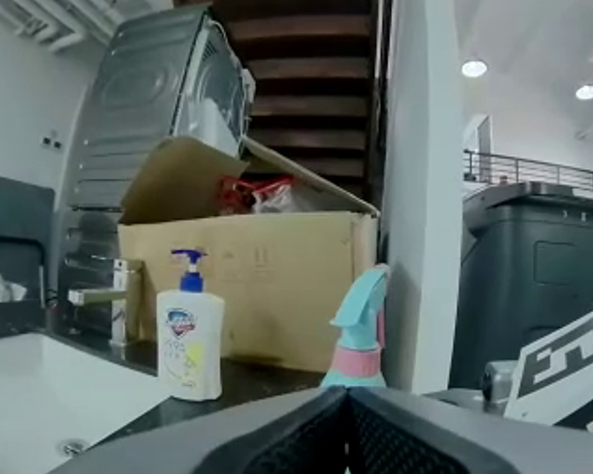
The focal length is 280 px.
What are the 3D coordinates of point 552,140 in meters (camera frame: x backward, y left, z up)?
(-5.110, -6.230, 2.526)

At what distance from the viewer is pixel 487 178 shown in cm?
588.7

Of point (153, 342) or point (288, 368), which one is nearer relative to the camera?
point (288, 368)

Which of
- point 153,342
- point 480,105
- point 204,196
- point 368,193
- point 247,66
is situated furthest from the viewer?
point 480,105

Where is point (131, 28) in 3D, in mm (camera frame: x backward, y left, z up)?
(-976, 712, 865)

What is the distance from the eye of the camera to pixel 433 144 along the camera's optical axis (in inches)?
25.58

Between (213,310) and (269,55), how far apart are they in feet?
6.216

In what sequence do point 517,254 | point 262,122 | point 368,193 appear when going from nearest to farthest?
point 517,254 → point 262,122 → point 368,193

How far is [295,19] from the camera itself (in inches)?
59.02

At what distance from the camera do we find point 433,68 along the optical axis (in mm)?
665

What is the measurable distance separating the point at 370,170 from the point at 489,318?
5.495 ft

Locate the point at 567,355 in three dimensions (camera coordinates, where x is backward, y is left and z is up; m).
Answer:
(-0.090, -0.127, -0.056)

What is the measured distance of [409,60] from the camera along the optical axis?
39.19 inches

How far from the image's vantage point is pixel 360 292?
0.573ft

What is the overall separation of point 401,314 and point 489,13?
18.615 feet

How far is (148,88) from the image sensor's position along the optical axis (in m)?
0.913

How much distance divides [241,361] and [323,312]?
185mm

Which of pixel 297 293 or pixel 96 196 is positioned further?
pixel 96 196

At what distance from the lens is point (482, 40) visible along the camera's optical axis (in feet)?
13.353

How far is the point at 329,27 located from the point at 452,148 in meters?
1.315

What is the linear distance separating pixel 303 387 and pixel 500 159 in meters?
7.658

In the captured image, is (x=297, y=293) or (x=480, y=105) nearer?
(x=297, y=293)

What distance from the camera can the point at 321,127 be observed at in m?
2.070
